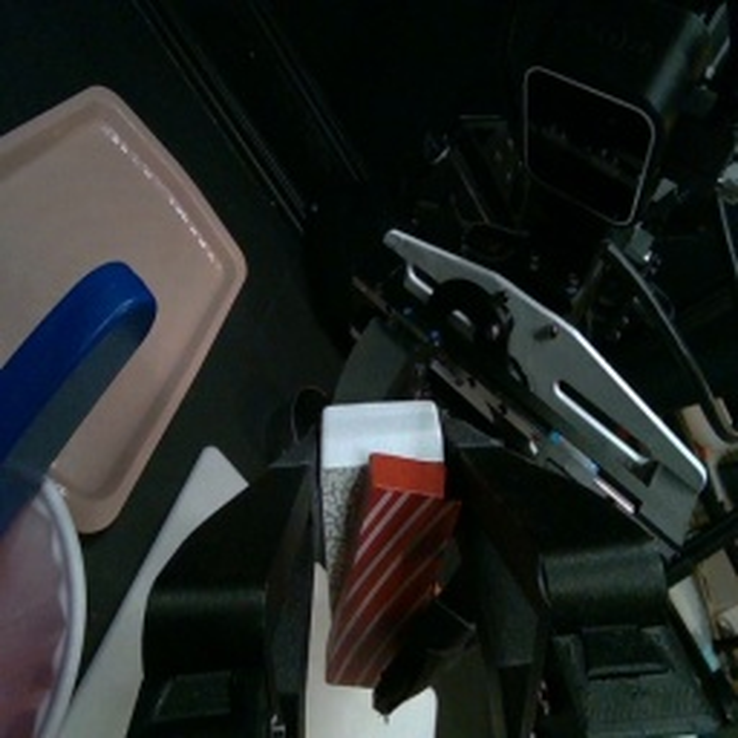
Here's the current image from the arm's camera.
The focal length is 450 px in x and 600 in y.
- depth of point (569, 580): 2.8 inches.
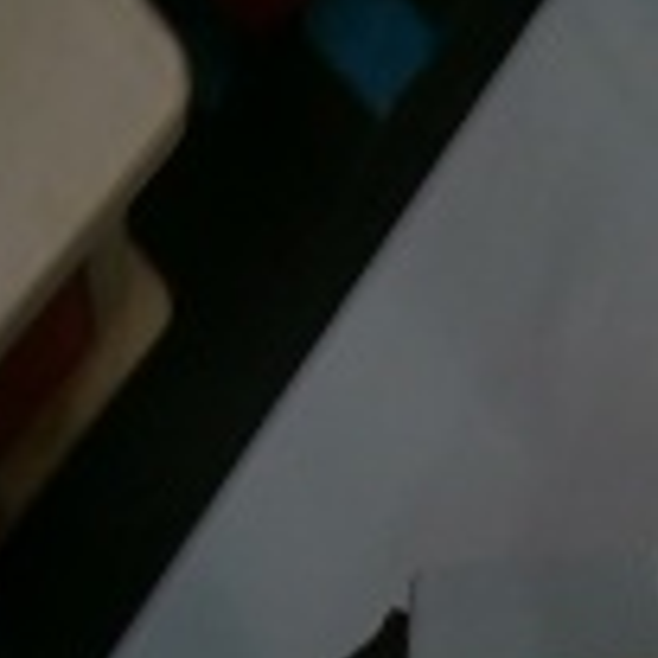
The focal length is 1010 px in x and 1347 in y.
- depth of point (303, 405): 10.1 inches.
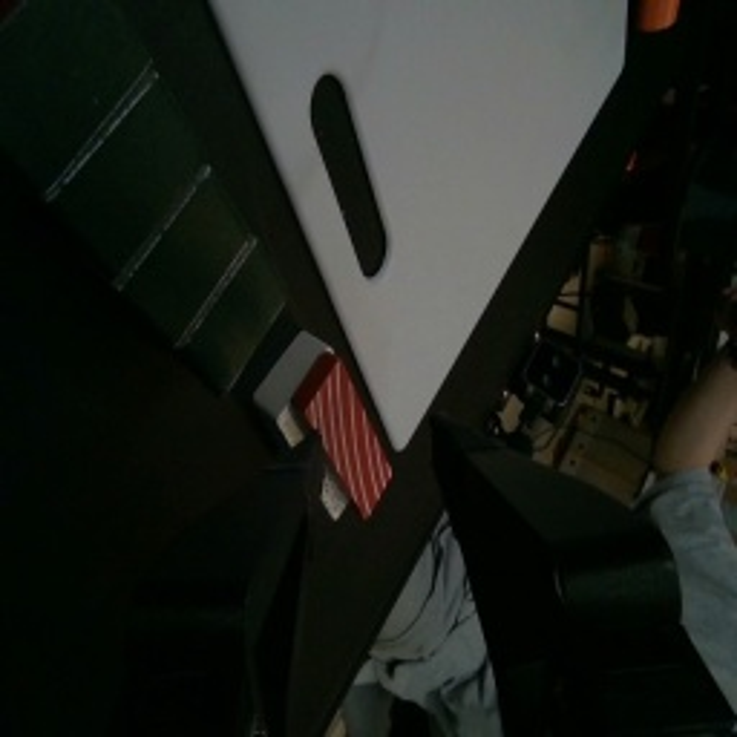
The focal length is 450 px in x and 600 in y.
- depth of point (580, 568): 2.8 inches.
